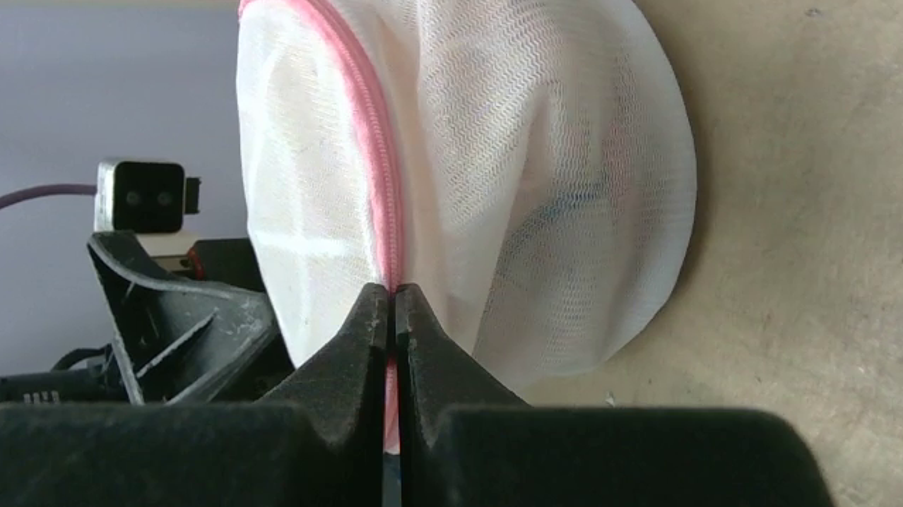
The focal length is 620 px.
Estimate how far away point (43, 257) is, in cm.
69.5
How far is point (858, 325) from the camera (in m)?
0.135
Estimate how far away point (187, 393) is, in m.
0.240
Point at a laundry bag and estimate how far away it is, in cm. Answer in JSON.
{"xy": [468, 148], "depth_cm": 14.7}
